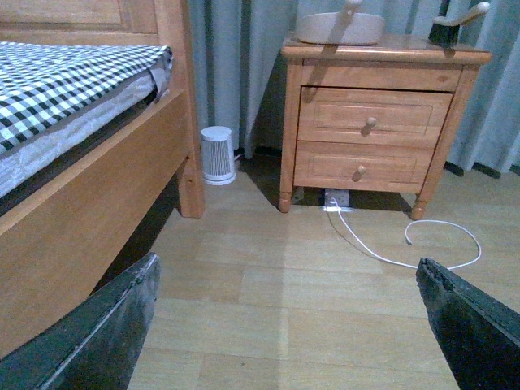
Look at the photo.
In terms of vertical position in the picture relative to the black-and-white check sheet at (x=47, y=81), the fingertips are further down.
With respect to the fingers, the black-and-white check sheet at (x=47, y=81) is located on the left.
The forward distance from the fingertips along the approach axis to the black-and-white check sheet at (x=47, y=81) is 34 centimeters.
